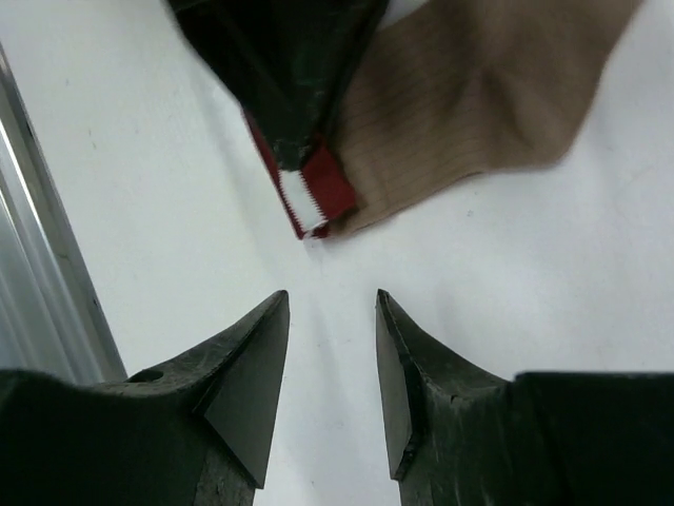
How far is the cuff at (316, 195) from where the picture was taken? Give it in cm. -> 19 cm
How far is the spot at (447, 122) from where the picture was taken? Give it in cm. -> 20 cm
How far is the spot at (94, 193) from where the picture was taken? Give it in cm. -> 24 cm
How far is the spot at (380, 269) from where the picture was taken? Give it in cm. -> 21 cm
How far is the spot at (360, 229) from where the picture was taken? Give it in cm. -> 21 cm
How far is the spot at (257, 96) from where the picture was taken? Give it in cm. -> 17 cm
